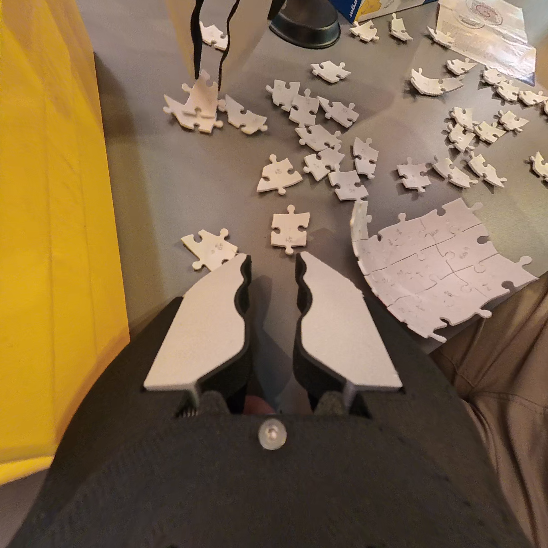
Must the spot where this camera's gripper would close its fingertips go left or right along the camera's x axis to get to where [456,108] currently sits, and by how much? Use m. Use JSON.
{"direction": "right", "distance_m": 0.202}

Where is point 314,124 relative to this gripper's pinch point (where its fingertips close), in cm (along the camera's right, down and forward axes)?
(3.7, -12.7, 6.8)

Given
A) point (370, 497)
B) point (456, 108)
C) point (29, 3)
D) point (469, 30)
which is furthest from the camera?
point (469, 30)

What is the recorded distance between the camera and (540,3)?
40.1 cm

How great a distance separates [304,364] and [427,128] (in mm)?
291

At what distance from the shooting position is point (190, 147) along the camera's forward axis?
18.0 cm

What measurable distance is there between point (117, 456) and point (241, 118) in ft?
0.74

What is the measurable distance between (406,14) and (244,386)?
48.3cm

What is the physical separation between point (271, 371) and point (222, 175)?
145mm

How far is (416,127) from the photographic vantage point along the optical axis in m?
0.24

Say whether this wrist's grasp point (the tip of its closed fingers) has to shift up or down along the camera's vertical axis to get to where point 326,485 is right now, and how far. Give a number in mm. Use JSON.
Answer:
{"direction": "down", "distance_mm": 49}

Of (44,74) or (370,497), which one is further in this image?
(44,74)

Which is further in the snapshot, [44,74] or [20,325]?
[44,74]

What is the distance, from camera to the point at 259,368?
0.458 feet

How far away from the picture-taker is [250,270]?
0.405 feet

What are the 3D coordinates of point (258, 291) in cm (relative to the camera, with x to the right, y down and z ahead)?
(-1.0, 1.2, 15.4)

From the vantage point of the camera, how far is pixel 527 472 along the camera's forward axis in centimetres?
17.7

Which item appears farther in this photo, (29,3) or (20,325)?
(29,3)

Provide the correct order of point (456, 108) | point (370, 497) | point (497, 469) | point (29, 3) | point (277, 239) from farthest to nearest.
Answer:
1. point (456, 108)
2. point (497, 469)
3. point (277, 239)
4. point (29, 3)
5. point (370, 497)

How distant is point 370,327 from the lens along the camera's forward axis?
7.9 cm

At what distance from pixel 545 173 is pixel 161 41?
41.1cm

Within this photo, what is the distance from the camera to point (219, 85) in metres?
0.18

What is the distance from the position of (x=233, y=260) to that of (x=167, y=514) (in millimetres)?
91

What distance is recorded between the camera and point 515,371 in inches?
8.97

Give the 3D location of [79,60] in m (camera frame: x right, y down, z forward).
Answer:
(-0.120, -0.131, 0.141)

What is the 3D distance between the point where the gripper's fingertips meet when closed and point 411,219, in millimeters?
136

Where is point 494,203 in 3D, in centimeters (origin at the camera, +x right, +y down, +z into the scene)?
(21.3, -6.8, 22.2)
